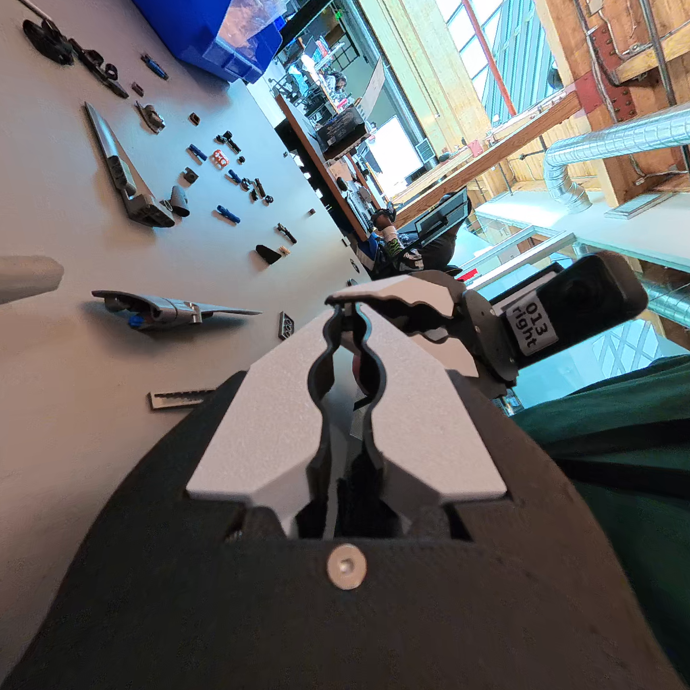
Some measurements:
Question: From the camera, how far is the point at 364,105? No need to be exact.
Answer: about 2.0 m

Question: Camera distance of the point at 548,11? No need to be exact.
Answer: about 3.0 m

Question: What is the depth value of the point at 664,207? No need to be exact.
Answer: about 3.1 m

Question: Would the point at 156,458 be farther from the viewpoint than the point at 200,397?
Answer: nope

